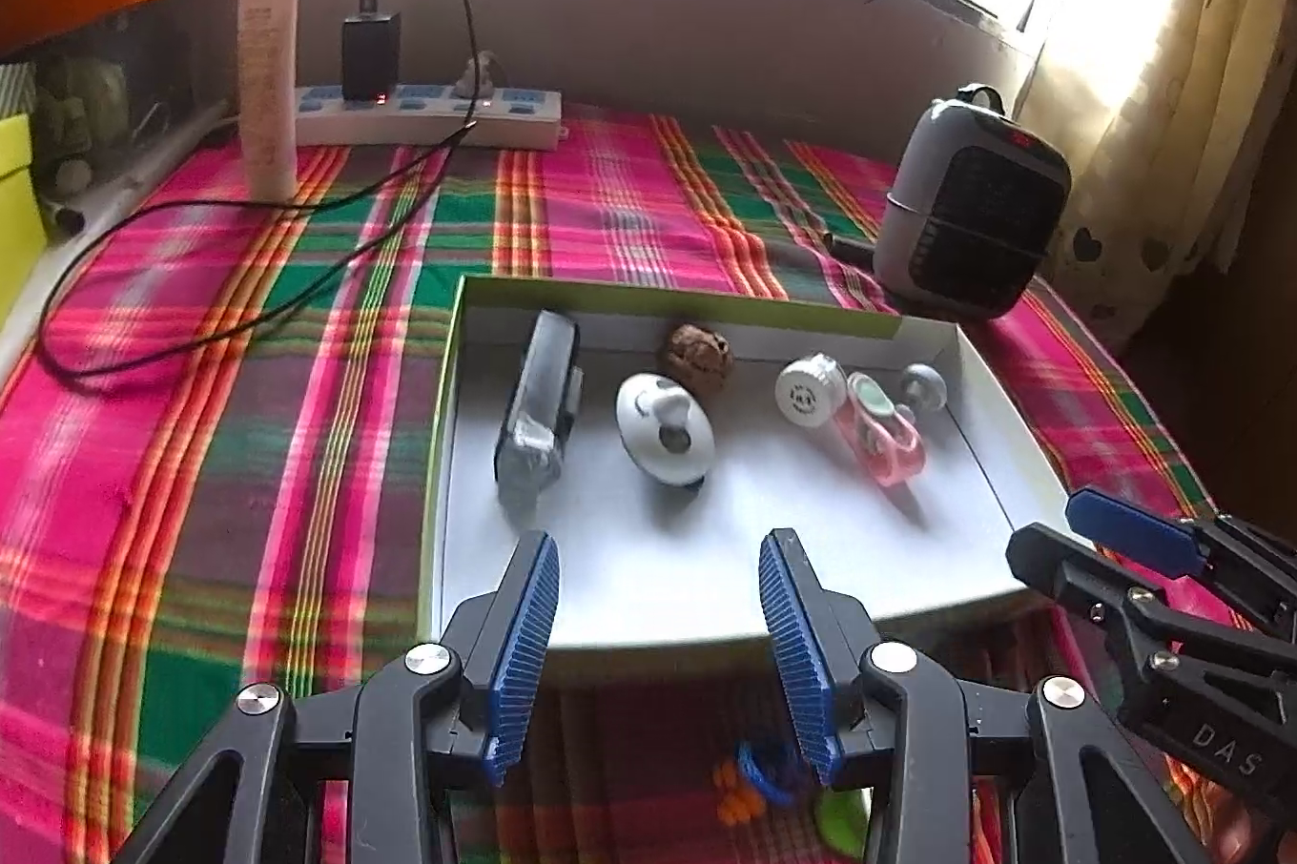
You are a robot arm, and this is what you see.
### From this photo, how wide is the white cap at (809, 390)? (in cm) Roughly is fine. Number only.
3

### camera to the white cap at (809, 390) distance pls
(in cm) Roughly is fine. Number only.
23

